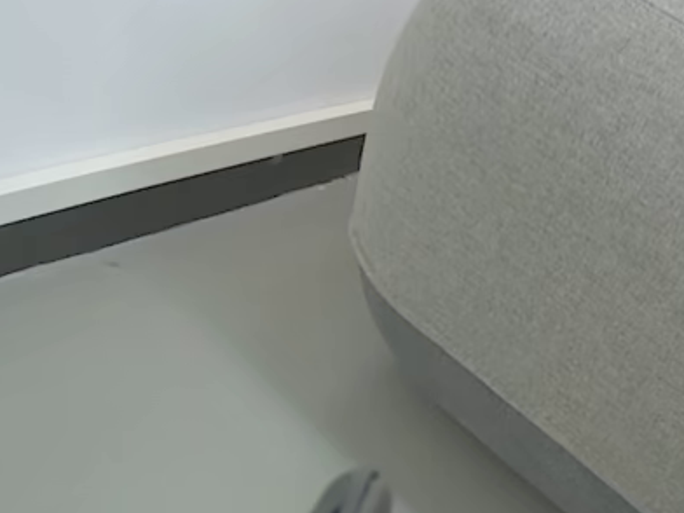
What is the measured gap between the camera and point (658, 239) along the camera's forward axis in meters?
0.375

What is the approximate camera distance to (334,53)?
29.34 inches

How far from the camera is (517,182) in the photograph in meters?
0.427

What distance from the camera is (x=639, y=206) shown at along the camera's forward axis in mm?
380

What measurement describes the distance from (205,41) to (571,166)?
13.31 inches

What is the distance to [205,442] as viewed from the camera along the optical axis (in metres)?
0.553

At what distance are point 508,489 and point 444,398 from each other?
8.2 cm

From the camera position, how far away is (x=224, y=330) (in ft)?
2.103

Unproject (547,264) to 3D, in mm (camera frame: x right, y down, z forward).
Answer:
(101, 2, 423)

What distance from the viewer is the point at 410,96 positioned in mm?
479

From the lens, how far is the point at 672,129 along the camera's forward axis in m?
0.371

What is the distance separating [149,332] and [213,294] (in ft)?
0.209

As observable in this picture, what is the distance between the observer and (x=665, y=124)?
372 millimetres

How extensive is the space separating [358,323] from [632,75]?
0.328 meters

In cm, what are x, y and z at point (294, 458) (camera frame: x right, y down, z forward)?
(-3.1, 12.8, 55.1)

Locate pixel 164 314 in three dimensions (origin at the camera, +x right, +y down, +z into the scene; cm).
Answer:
(-12.0, 4.3, 64.3)

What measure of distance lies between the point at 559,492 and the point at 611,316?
135 millimetres

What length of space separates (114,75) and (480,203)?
0.292 metres
